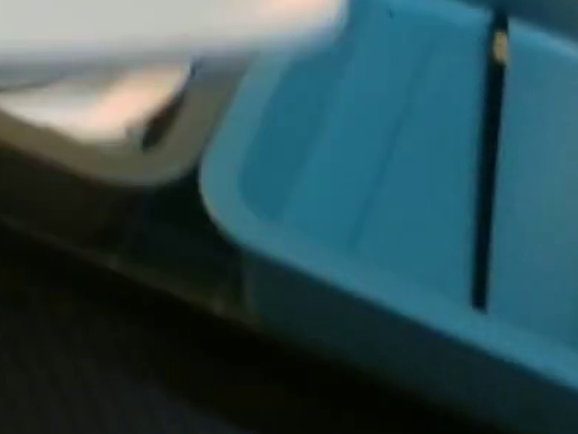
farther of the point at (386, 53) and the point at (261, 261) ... the point at (386, 53)
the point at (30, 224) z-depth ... 55.7 cm
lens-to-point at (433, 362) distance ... 51.7 cm
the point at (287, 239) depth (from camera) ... 48.7 cm
